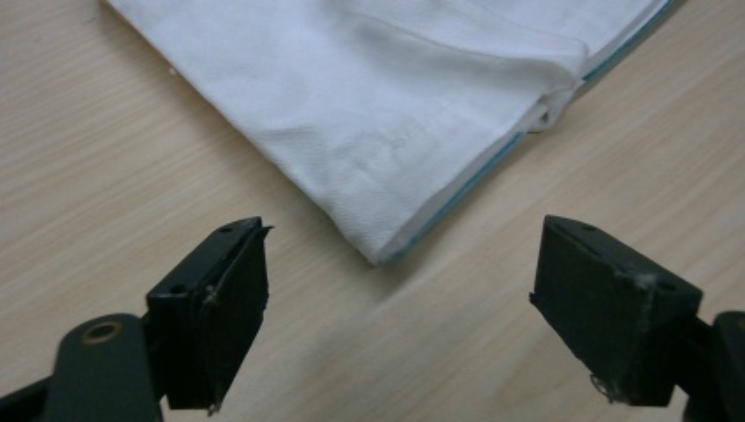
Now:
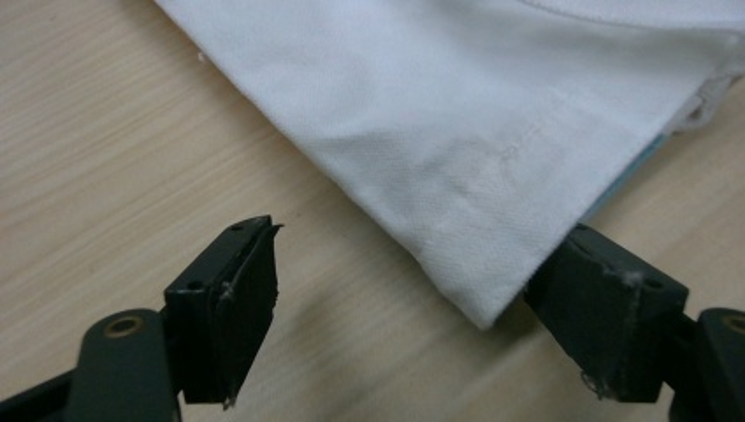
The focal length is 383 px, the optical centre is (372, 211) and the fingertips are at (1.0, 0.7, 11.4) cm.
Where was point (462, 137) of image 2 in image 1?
[366, 131]
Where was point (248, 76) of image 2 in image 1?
[210, 85]
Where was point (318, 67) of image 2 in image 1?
[265, 79]
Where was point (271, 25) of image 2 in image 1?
[232, 48]
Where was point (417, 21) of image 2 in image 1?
[345, 47]
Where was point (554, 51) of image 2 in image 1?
[445, 72]
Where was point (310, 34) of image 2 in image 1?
[260, 55]
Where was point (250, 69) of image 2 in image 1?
[211, 80]
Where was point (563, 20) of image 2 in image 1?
[447, 50]
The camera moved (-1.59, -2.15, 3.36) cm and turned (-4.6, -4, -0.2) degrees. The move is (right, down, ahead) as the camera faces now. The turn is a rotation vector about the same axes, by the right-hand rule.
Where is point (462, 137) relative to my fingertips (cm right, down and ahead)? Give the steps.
In image 1: (366, 131)
Lens distortion: small
With the camera's turn undone = (366, 131) rotated by (4.6, 4, 0.2) degrees = (393, 98)
Parallax in x = 393 - 462 = -69 px
Pixels from centre = 393 - 372 = 21 px
Depth = (focal length * move right - pixels from centre * move ahead) / parallax = (383 * (-1.59) - 21 * 3.36) / (-69) = (-608.97 - 70.56) / (-69) = -679.53 / (-69) = 9.8 cm
Right of the camera = (x - centre x) * depth / focal length = (462 - 372) * 9.8 / 383 = 2.3 cm
Down from the camera = (y - centre y) * depth / focal length = (137 - 211) * 9.8 / 383 = -1.9 cm
From the fingertips = (right, down, depth) - fingertips = (2.3, -1.9, 9.8) - (1.0, 0.7, 11.4) = (1.3, -2.6, -1.6) cm
Would closing now pinch that exact spot? no
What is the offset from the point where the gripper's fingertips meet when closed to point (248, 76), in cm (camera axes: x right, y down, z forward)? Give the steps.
In image 1: (210, 85)
Lens distortion: small
With the camera's turn undone = (210, 85) rotated by (4.6, 4, 0.2) degrees = (237, 53)
Parallax in y = 53 - 76 = -23 px
Pixels from centre = 53 - 211 = -158 px
Depth = (focal length * move down - pixels from centre * move ahead) / parallax = (383 * (-2.15) - (-158) * 3.36) / (-23) = (-823.45 - (-530.88)) / (-23) = -292.57 / (-23) = 12.7 cm
Right of the camera = (x - centre x) * depth / focal length = (248 - 372) * 12.7 / 383 = -4.1 cm
Down from the camera = (y - centre y) * depth / focal length = (76 - 211) * 12.7 / 383 = -4.5 cm
From the fingertips = (right, down, depth) - fingertips = (-4.1, -4.5, 12.7) - (1.0, 0.7, 11.4) = (-5.1, -5.2, 1.3) cm
Would closing now pinch that exact spot? no
